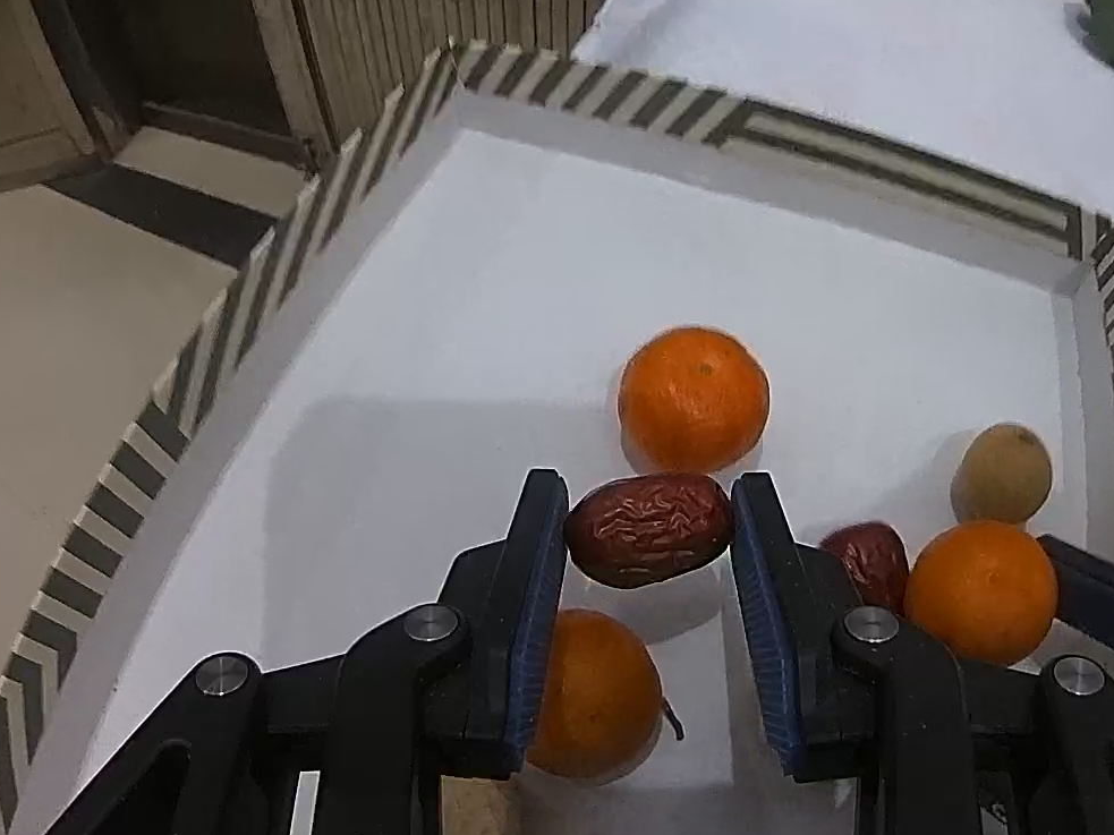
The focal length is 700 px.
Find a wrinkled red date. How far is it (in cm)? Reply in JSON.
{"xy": [651, 528], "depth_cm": 10.9}
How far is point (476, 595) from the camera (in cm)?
8.7
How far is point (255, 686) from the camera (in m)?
0.064
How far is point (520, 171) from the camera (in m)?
0.223
